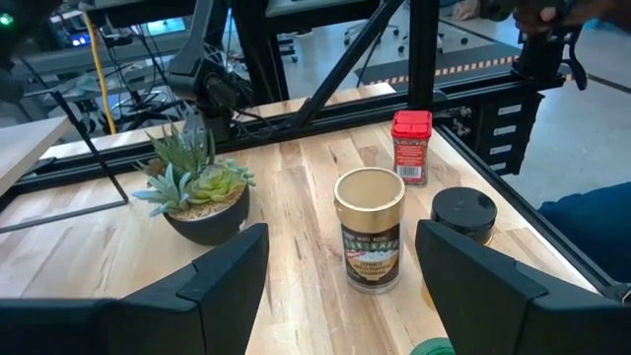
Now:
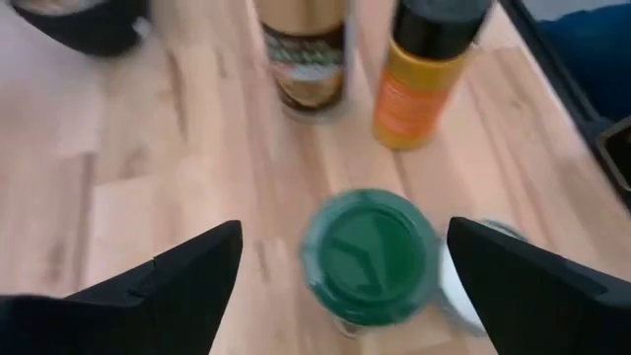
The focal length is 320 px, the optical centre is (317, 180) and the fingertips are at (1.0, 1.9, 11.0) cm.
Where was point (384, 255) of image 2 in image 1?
out of view
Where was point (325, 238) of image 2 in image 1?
out of view
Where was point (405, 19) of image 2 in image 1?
[440, 223]
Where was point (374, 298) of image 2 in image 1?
out of view
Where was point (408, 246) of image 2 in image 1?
out of view
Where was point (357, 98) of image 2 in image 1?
[407, 272]
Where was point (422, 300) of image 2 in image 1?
out of view
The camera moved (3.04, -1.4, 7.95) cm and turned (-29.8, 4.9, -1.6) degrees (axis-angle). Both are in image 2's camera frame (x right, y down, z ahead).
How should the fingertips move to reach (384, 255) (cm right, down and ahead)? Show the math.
Match in image 1: out of view, so can't triangulate
Depth ≈ 10.2 cm
Right of the camera = (x - centre x) × depth / focal length = (384 - 317) × 10.2 / 320 = 2.1 cm
Down from the camera = (y - centre y) × depth / focal length = (255 - 180) × 10.2 / 320 = 2.4 cm
From the fingertips = (right, down, depth) - fingertips = (2.1, 2.4, 10.2) - (1.0, 1.9, 11.0) = (1.1, 0.5, -0.8) cm
Is that point where the fingertips would close? yes
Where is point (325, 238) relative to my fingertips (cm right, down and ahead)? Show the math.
Match in image 1: out of view, so can't triangulate
Depth ≈ 10.6 cm
Right of the camera = (x - centre x) × depth / focal length = (325 - 317) × 10.6 / 320 = 0.3 cm
Down from the camera = (y - centre y) × depth / focal length = (238 - 180) × 10.6 / 320 = 1.9 cm
From the fingertips = (right, down, depth) - fingertips = (0.3, 1.9, 10.6) - (1.0, 1.9, 11.0) = (-0.7, 0.0, -0.4) cm
Is that point where the fingertips would close? yes
